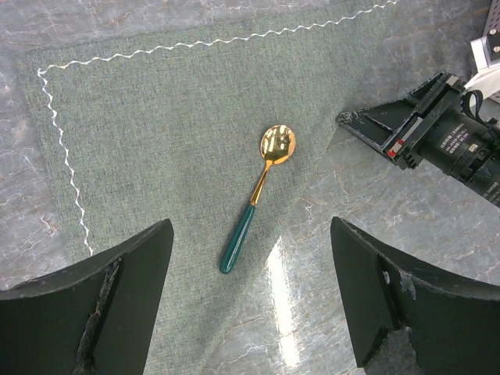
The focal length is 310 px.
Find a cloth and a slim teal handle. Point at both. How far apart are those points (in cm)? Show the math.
Cloth: at (151, 121), depth ≈ 34.3 cm
Slim teal handle: at (235, 245), depth ≈ 35.2 cm
Difference in the image plane ≈ 16.9 cm
Depth difference = 35.2 - 34.3 = 0.9 cm
Distance = sqrt(difference in the image plane^2 + depth difference^2) = sqrt(16.9^2 + 0.9^2) = 16.9 cm
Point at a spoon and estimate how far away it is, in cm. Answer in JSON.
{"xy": [278, 140], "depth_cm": 36.8}
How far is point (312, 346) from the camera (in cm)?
37.9
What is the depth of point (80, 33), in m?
0.331
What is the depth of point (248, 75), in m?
0.372
